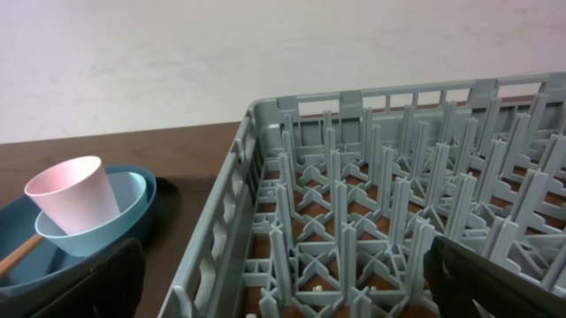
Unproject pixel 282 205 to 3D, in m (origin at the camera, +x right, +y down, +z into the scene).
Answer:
(0.002, 0.046, 0.275)

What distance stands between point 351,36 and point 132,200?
1.523ft

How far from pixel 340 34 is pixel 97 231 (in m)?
0.494

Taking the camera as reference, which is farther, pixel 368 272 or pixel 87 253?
pixel 87 253

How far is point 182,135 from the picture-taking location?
23.70 inches

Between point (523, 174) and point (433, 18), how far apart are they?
1.039 ft

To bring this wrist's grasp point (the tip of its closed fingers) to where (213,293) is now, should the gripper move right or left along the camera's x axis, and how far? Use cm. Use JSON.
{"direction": "left", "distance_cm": 4.9}

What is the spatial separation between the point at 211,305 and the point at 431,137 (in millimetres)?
389

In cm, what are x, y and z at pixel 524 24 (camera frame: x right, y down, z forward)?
(44.6, -24.4, 51.9)

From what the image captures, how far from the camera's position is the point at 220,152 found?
0.520m

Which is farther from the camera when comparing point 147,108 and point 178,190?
point 147,108

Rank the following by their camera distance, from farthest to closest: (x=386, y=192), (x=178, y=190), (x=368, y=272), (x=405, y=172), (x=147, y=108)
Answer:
(x=147, y=108) → (x=178, y=190) → (x=405, y=172) → (x=386, y=192) → (x=368, y=272)

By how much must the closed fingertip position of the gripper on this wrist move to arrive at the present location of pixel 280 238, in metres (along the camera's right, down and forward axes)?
(0.000, 0.029, 0.129)

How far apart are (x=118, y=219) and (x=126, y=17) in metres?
0.425

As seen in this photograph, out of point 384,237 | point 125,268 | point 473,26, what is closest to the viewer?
point 125,268

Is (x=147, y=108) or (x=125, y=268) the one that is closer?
(x=125, y=268)

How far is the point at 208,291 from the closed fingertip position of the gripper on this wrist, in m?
0.134

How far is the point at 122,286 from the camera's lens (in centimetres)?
8.3

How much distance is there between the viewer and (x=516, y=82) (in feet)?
1.347

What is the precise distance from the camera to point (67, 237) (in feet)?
0.924

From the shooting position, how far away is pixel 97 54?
57.3 centimetres

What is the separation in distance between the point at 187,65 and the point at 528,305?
0.609 metres

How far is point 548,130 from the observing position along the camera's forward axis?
0.435m

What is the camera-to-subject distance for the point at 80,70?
590mm

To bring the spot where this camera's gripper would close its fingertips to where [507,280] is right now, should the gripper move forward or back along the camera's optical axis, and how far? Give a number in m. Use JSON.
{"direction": "back", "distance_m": 0.029}

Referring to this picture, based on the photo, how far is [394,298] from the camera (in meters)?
0.232

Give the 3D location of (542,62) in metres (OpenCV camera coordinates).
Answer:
(0.506, -0.185, 0.549)
